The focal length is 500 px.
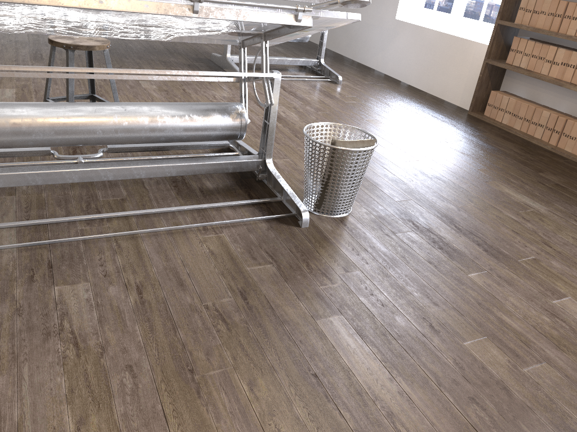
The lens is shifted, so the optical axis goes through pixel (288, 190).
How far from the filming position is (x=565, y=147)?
12.6ft

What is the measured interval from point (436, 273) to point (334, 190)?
1.87 ft

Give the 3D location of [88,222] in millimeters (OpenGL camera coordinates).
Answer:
(-813, -132, -2025)

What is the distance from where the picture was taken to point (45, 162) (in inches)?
92.0

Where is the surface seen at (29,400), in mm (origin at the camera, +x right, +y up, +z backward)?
(-649, -528, -1251)

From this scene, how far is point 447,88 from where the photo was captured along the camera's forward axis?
4883 millimetres

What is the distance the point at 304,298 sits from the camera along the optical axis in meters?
1.77

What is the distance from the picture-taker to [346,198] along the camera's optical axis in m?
2.33

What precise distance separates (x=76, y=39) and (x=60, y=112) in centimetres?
75

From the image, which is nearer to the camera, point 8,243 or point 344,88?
point 8,243

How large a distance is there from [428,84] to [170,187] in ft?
11.6

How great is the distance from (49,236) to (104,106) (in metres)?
0.67

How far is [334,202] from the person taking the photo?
2.31m

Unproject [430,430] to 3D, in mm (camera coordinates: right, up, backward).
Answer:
(379, -643, -1335)

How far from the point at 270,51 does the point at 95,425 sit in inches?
208

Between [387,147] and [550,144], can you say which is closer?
[387,147]

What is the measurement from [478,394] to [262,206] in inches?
48.7

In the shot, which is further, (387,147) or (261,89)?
(261,89)

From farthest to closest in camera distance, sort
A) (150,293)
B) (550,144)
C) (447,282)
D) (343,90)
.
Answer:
1. (343,90)
2. (550,144)
3. (447,282)
4. (150,293)

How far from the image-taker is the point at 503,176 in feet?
10.5

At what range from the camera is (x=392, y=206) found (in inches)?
101

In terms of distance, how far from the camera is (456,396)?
1.45 m

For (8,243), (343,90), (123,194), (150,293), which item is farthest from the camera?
(343,90)
